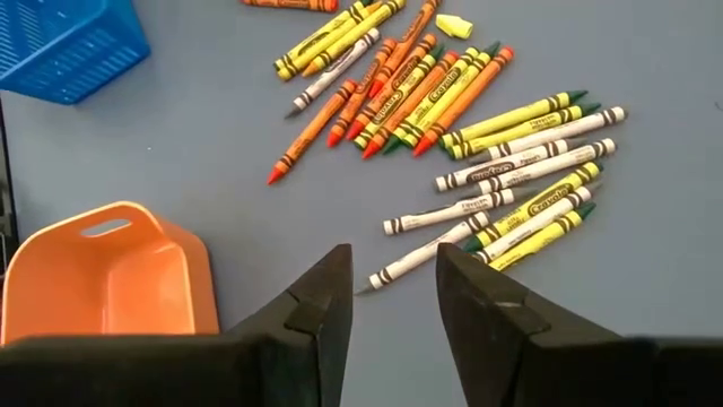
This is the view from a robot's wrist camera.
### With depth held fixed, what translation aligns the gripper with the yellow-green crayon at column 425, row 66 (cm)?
right by 3.1 cm and up by 5.4 cm

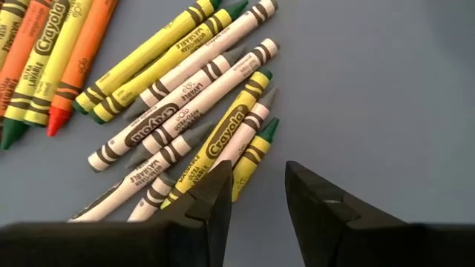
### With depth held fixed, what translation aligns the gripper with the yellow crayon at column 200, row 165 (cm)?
left by 2.8 cm and up by 0.2 cm

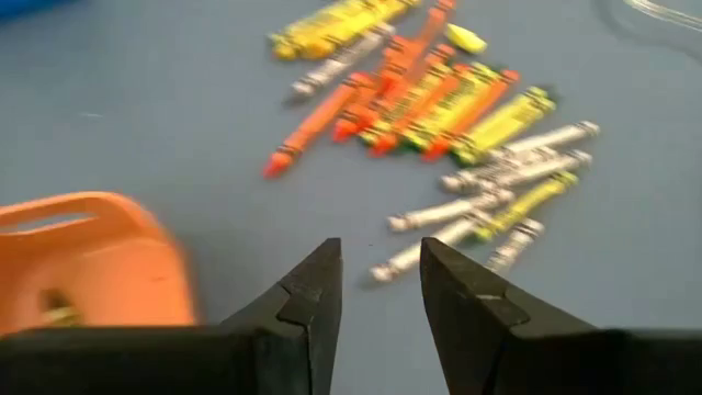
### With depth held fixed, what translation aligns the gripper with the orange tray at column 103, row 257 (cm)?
left by 14.7 cm and down by 4.5 cm

